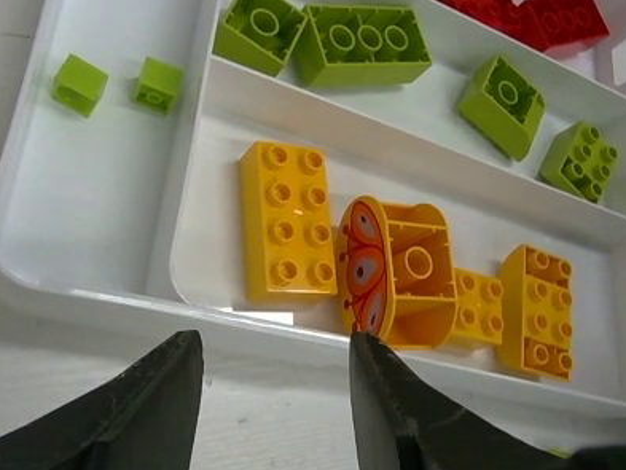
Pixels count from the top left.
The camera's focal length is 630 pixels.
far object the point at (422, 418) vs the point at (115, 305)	the point at (115, 305)
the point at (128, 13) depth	27.4 centimetres
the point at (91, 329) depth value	22.8 centimetres
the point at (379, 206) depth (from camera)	24.9 centimetres
